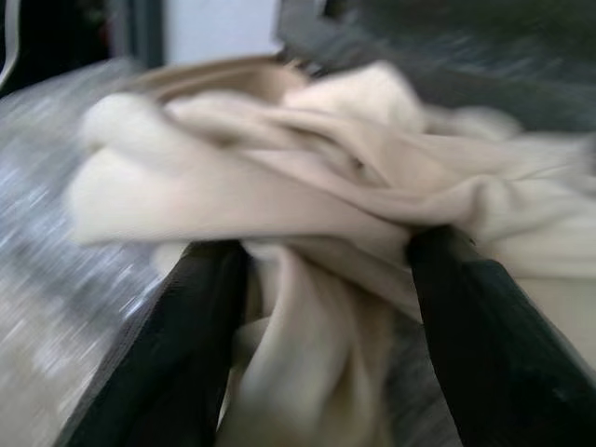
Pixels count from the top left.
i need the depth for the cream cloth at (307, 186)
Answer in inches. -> 3.1 inches.
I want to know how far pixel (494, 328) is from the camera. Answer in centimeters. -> 6.0 centimeters.
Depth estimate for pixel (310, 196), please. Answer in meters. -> 0.076 meters.
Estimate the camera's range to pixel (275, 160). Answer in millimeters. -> 82 millimeters.
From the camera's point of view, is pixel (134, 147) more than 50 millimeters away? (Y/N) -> Y.
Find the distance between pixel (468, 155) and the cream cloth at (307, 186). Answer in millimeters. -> 51 millimeters.
